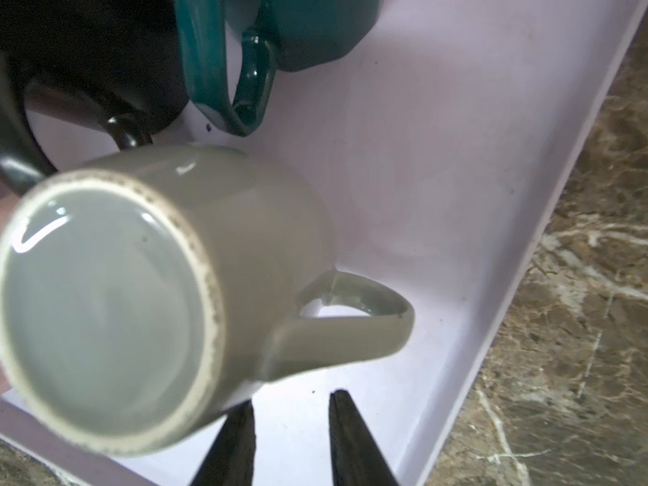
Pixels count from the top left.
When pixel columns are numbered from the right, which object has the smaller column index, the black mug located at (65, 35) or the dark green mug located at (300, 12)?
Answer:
the dark green mug
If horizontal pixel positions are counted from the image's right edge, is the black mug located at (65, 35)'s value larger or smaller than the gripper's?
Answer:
larger
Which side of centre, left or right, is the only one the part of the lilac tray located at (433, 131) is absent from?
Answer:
left
